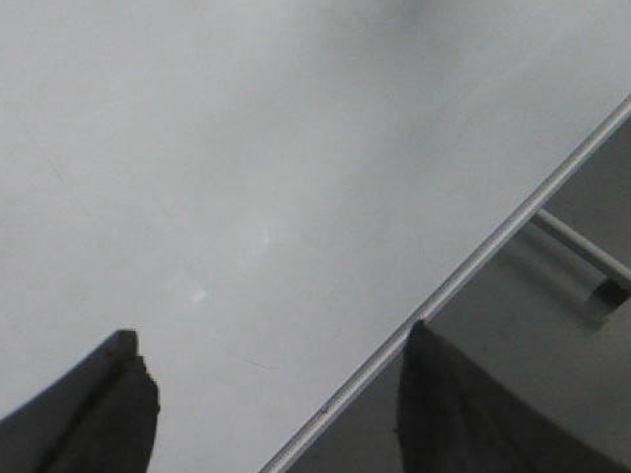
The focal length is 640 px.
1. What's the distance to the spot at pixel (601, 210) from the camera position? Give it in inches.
53.5
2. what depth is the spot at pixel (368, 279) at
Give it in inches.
17.5
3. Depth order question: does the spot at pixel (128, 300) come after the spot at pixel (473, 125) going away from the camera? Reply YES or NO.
NO
